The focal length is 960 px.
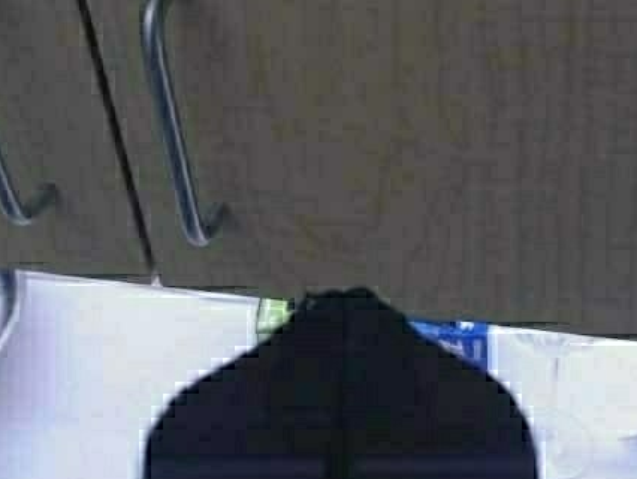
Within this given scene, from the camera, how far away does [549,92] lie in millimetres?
300

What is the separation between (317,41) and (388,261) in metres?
0.091

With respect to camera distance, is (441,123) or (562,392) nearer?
(441,123)

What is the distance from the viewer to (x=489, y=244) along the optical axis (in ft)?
1.129

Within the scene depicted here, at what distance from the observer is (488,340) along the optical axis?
0.709 m

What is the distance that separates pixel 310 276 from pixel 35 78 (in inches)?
4.88

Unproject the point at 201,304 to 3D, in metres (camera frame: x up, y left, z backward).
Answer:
(-0.054, 0.097, -0.806)

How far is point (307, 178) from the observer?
13.66 inches

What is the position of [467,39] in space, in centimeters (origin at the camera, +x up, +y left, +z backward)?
(6.2, -4.6, -29.7)

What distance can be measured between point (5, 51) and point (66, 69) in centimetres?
2.3

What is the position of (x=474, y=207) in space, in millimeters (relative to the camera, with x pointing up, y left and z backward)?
(11, -55, -336)

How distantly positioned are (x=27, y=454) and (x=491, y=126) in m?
0.515

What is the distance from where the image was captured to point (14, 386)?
0.762 metres

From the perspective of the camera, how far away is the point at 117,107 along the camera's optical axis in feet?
1.156

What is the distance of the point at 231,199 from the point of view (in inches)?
14.25

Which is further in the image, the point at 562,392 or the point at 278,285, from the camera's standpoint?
the point at 562,392

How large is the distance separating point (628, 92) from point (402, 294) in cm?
11.9

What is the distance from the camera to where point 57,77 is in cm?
35.2

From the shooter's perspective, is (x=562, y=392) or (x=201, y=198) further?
(x=562, y=392)

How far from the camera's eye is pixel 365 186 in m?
0.342

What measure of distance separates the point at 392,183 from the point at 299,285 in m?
0.063
